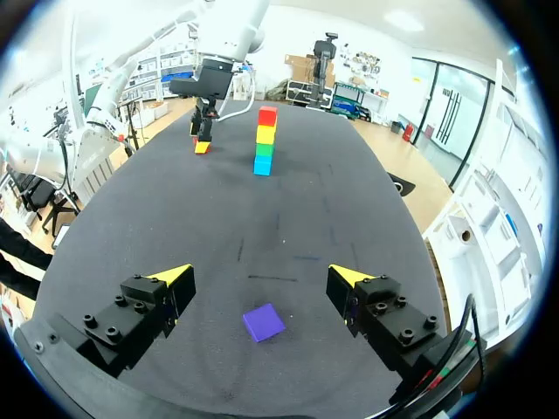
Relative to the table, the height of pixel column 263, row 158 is three centimetres.
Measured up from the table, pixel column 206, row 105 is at twelve centimetres.
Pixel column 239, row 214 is zero centimetres above the table.
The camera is twenty-one centimetres above the table.
